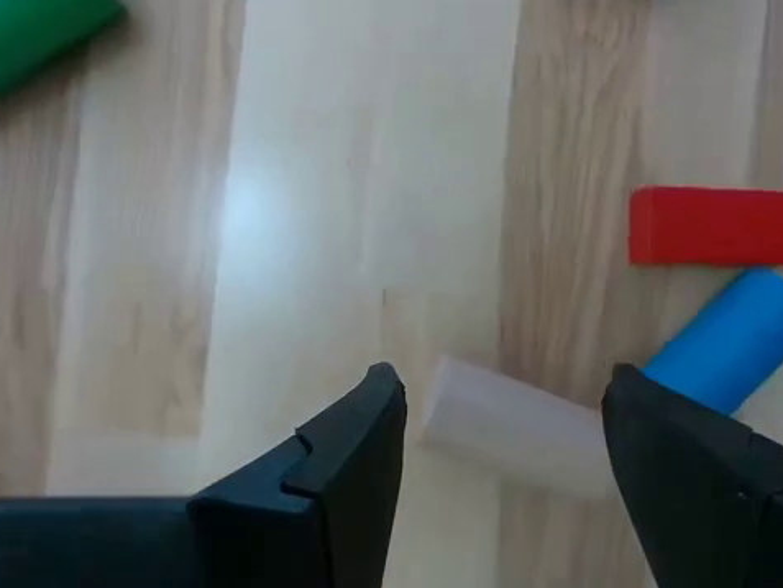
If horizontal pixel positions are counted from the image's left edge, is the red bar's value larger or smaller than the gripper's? larger
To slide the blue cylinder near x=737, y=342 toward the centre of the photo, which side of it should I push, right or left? right
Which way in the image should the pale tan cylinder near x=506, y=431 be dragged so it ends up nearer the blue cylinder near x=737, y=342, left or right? right
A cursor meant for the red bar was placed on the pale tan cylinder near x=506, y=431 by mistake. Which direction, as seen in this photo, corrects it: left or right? right
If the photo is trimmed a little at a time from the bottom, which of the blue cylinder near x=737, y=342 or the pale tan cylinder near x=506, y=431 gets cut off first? the pale tan cylinder
